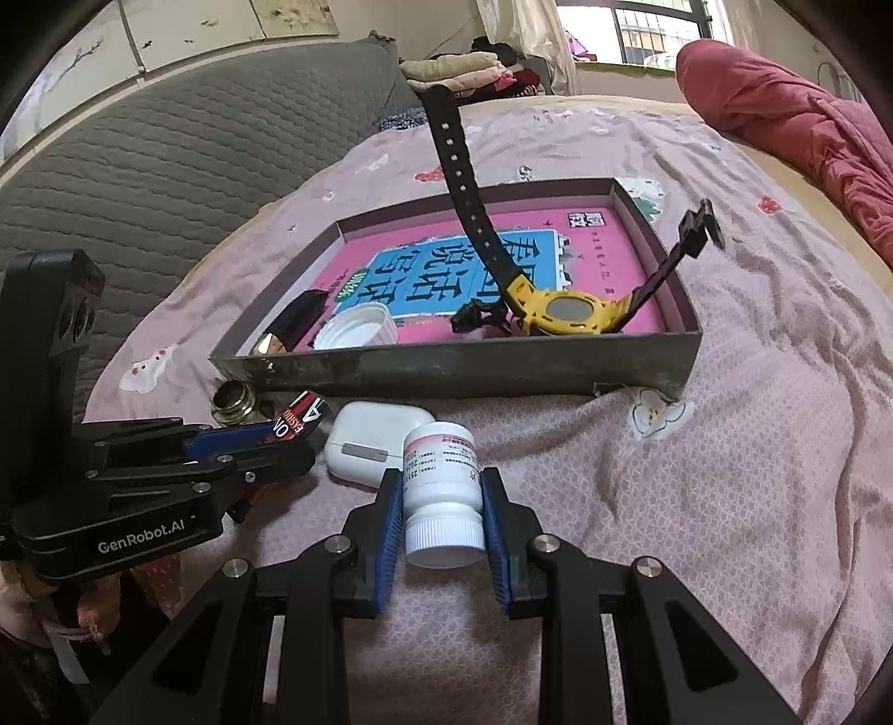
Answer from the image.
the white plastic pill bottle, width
2.4 centimeters
